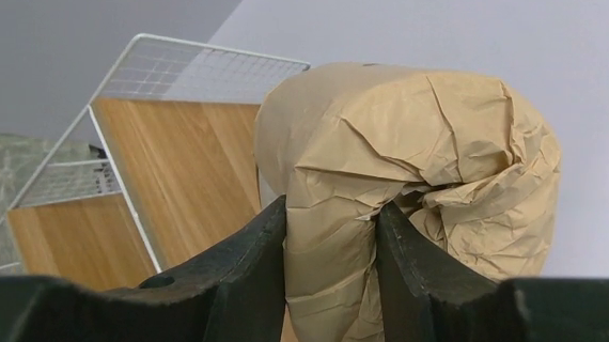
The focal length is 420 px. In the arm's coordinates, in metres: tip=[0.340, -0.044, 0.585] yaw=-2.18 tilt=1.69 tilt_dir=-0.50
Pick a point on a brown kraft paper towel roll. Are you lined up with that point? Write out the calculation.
Brown kraft paper towel roll: pixel (354, 137)
Spot straight below the gripper: (333, 205)
Offset right in the picture ≈ -0.020 m, ignoring height (the point only appears right of the landing spot because of the viewpoint)
Offset up in the picture ≈ -0.007 m, ignoring height (the point only appears above the landing spot because of the viewpoint)
Picture right, in the arm's axes = (cos(yaw), sin(yaw)) = (cos(-2.18), sin(-2.18)) = (-0.572, -0.820)
Picture up, in the arm's axes = (-sin(yaw), cos(yaw)) = (0.820, -0.572)
Move = offset right · picture right + offset up · picture up = -0.020 · (-0.572, -0.820) + (-0.007) · (0.820, -0.572) = (0.006, 0.020) m
New position = tip + move = (0.340, -0.044) + (0.006, 0.020) = (0.346, -0.024) m
Distance to move = √(0.006² + 0.020²) = 0.021 m
Lined up (within 0.02 m)? 0.021 ≥ 0.02, so no
